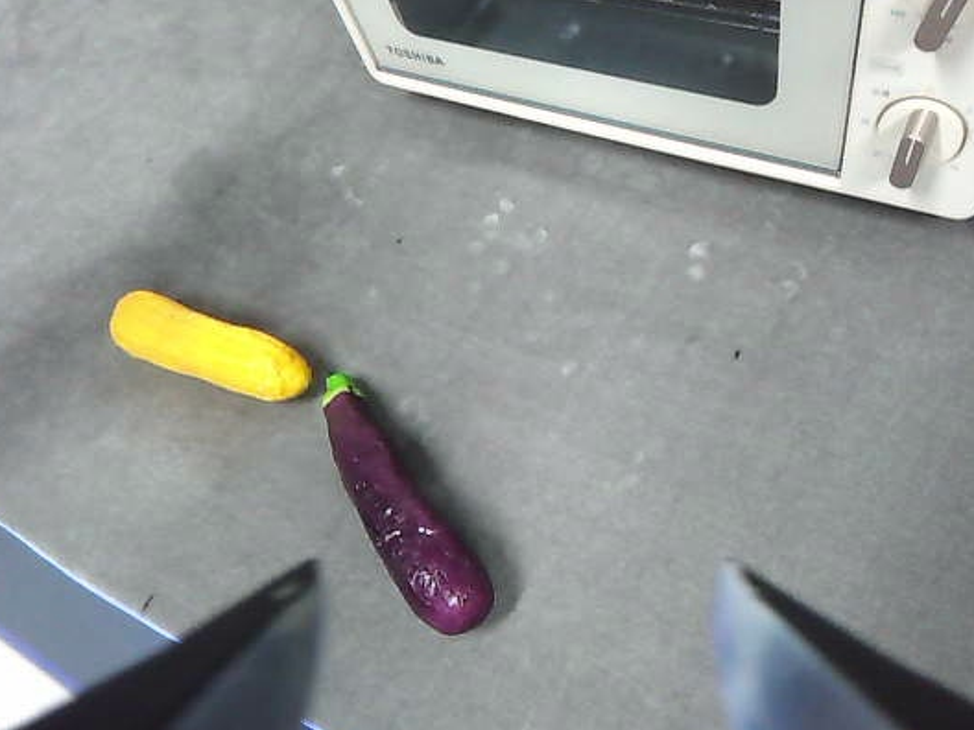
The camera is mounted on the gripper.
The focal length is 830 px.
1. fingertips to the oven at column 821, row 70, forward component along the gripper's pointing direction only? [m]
0.276 meters from the fingertips.
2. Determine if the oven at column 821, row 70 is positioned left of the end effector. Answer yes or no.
no
